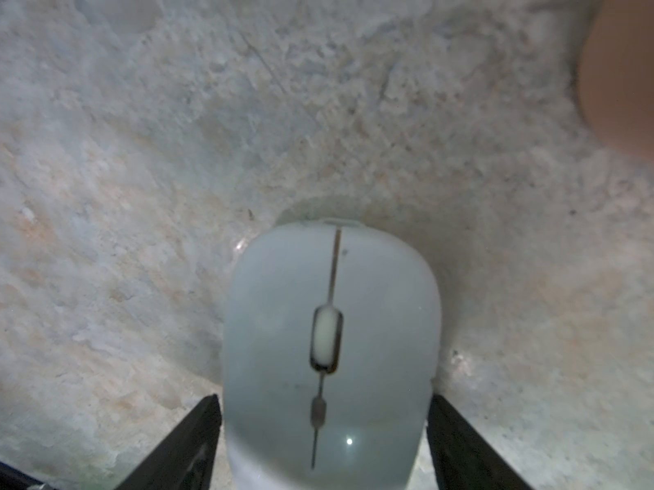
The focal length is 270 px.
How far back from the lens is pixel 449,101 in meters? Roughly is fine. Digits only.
0.07

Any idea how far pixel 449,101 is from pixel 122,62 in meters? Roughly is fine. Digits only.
0.08

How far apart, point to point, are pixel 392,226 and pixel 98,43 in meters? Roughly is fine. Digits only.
0.09

